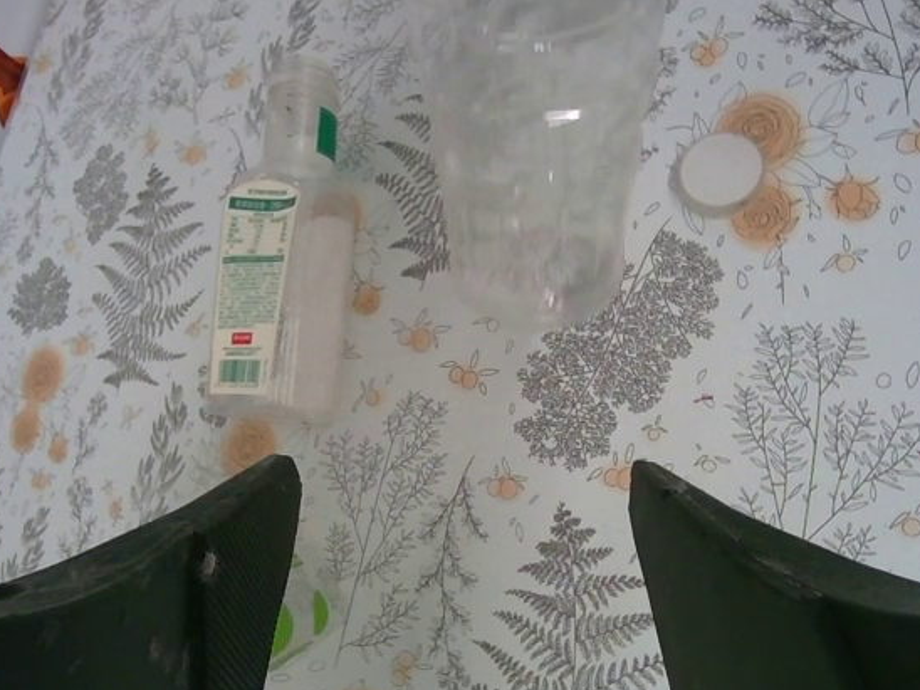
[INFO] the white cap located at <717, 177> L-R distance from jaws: Right by 0.121 m.
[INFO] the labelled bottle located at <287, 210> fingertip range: 0.242 m.
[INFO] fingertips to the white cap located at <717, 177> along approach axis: 0.197 m.
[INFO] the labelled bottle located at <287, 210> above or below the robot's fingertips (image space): Above.
